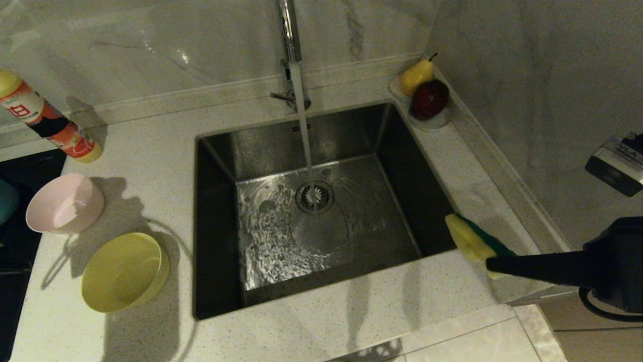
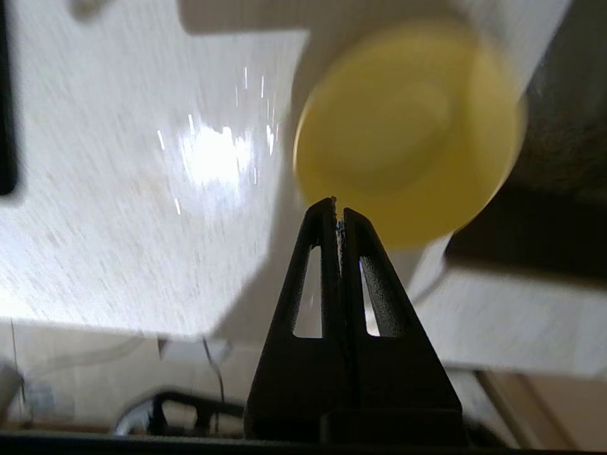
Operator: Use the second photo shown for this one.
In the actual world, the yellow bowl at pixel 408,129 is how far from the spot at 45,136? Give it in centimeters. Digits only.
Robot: 22.2
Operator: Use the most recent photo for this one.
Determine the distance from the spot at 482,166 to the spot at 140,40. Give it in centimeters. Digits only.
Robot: 20.8
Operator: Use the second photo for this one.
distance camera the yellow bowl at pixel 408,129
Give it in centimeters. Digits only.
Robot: 25.5
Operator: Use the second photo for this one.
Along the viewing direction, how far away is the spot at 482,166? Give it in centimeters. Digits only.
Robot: 24.2
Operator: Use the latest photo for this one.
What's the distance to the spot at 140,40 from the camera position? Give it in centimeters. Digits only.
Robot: 22.6
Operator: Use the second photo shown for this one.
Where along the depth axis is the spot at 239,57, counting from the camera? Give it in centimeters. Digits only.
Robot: 23.6
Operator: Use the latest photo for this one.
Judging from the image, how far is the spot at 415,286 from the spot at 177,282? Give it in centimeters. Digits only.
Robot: 19.1
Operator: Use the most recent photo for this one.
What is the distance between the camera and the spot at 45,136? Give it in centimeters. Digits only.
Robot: 24.4
